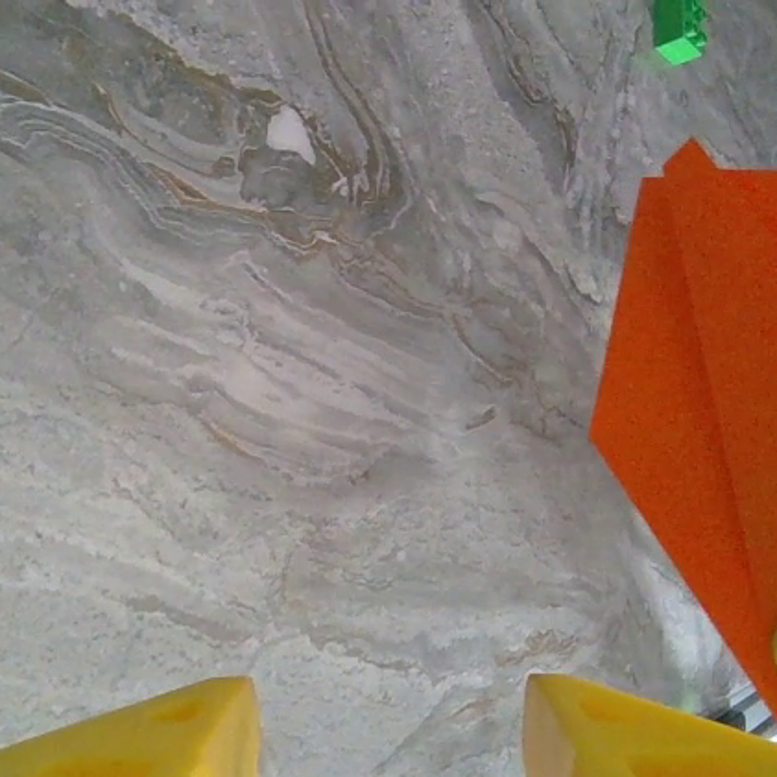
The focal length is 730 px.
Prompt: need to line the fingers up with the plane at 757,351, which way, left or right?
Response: right

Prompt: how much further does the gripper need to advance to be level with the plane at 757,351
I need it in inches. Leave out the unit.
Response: 6.5

